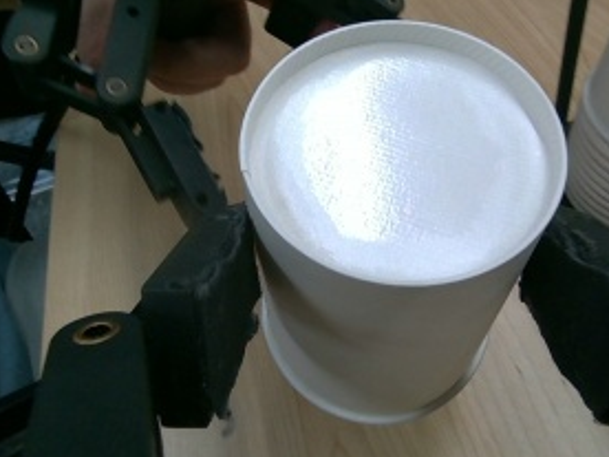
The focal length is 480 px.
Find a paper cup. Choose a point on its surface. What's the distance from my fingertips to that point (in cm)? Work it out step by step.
Where the fingertips would meet: at (389, 248), depth ≈ 11.2 cm
Paper cup: at (402, 155), depth ≈ 8.5 cm
Ahead = object depth - fingertip depth = 8.5 - 11.2 = -2.7 cm
Right of the fingertips ≈ 0.0 cm
Down from the fingertips ≈ -1.8 cm
Straight-line distance = sqrt(ahead^2 + right^2 + down^2) = sqrt((-2.7)^2 + 0.0^2 + (-1.8)^2) = 3.2 cm
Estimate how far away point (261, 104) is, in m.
0.087
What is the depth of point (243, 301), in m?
0.084
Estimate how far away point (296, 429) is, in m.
0.197
